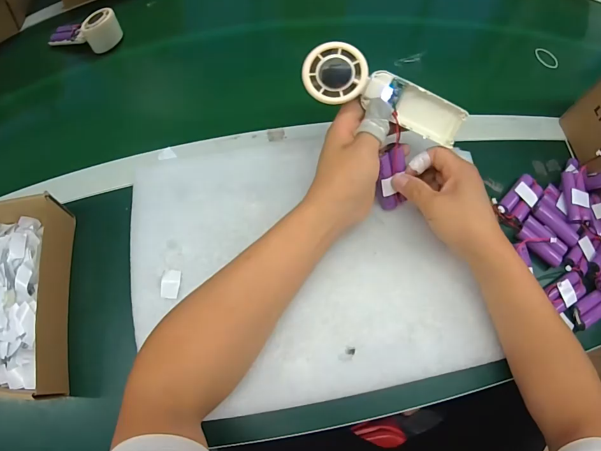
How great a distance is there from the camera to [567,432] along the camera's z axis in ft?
0.909

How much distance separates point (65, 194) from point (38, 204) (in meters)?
0.084

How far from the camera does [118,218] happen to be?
1.360 feet

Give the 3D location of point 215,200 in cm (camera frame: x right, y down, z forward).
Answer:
(-9.3, -2.8, 41.9)

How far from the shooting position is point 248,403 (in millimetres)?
346

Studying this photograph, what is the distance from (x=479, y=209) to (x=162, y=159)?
13.83 inches

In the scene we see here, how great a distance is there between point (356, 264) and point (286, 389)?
144mm

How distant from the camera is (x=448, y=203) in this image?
1.126 feet

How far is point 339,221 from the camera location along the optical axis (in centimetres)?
34.1

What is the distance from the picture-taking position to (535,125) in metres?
0.478

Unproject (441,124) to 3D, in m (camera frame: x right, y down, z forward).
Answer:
(0.137, -0.104, 0.365)

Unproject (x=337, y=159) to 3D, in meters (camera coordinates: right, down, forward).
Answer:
(0.032, -0.058, 0.338)

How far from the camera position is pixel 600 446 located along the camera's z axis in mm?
232

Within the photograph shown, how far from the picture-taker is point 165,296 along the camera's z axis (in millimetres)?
385

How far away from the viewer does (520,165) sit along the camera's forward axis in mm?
456

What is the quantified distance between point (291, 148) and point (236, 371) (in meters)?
0.252

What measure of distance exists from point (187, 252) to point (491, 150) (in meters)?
0.390

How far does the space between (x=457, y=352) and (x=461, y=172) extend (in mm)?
183
